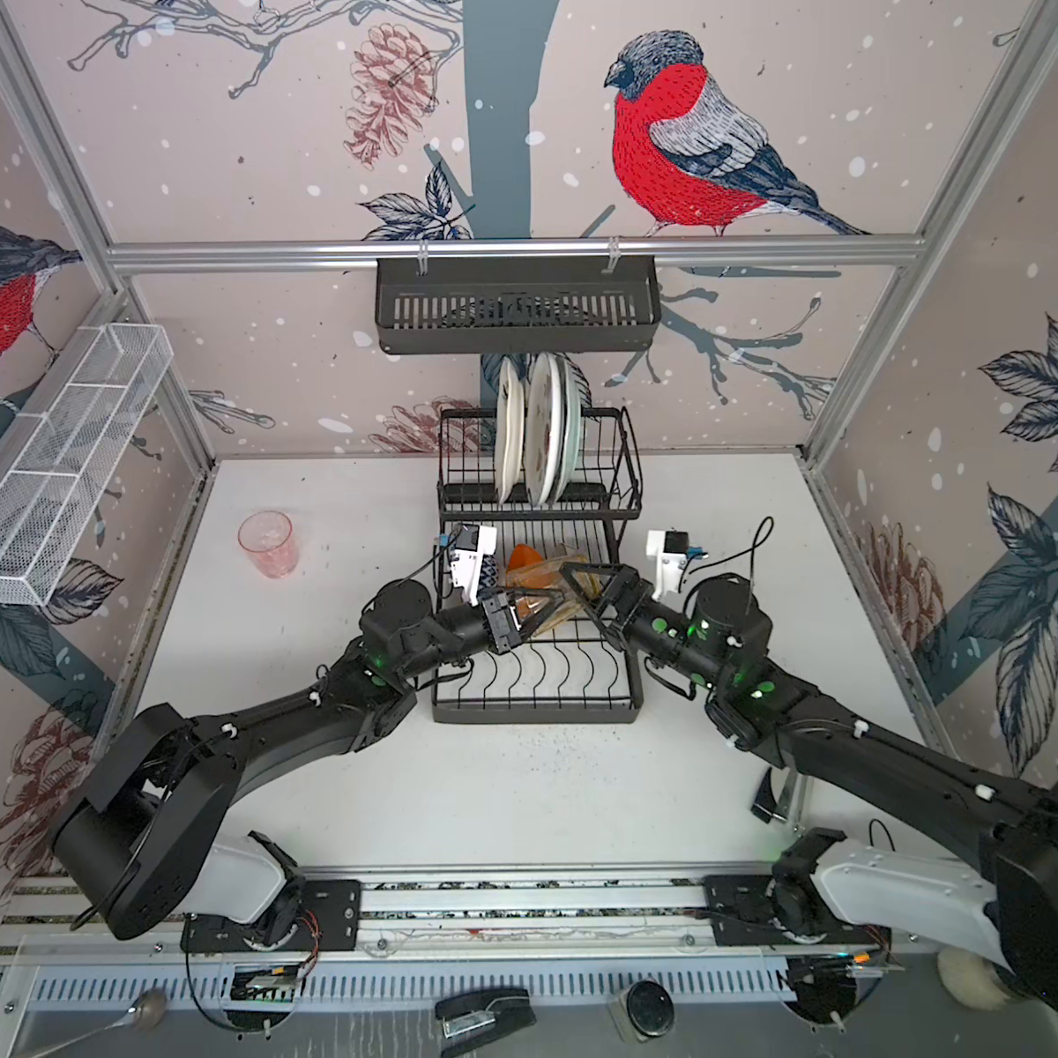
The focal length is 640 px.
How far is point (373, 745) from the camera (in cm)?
64.6
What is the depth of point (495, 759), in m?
0.870
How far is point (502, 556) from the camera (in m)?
1.052
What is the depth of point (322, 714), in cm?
57.2
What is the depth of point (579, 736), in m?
0.887
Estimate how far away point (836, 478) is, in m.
1.246
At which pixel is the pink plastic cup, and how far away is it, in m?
(271, 548), 0.993 m
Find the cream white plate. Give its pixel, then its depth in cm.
(509, 443), 76.2 cm
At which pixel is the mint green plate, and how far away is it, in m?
(550, 443), 0.753 m
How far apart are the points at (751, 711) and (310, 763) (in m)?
0.411
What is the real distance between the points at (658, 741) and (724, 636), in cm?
35.0
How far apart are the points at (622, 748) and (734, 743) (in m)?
0.287
